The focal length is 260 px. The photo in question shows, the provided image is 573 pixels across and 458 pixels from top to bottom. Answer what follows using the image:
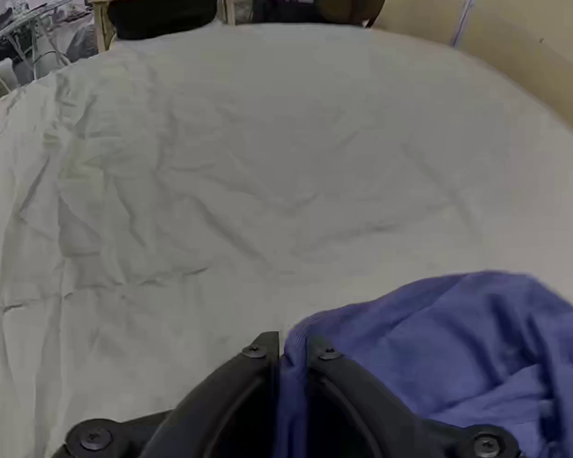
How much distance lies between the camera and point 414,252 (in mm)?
196

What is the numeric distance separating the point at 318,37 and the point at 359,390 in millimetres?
717

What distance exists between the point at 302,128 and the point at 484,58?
5.165 feet

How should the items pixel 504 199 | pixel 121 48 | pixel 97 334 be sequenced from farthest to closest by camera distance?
pixel 121 48
pixel 504 199
pixel 97 334

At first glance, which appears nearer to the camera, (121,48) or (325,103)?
(325,103)

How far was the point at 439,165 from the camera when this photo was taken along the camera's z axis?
26.5 centimetres

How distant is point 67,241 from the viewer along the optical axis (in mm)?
178

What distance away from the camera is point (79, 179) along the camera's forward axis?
0.715ft

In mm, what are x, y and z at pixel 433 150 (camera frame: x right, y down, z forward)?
(180, -95, 281)

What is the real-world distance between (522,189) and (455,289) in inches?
9.70

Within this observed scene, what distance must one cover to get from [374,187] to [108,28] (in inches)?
42.49

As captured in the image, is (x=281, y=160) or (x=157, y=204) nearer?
(x=157, y=204)

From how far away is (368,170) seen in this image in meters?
0.247

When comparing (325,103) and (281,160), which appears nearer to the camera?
(281,160)

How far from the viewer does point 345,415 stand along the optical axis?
6.2 cm

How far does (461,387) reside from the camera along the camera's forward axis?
123 millimetres

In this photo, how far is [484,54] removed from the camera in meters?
0.997

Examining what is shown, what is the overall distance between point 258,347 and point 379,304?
0.088 meters

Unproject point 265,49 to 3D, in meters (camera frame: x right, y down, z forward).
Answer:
(-0.044, -0.358, 0.449)

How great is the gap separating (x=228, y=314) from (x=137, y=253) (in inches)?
3.36

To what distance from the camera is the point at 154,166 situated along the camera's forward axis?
0.762 feet

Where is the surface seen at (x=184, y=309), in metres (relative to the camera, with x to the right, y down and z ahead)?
(-0.067, 0.053, 0.160)

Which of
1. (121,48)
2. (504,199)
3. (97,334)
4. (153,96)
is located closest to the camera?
(97,334)
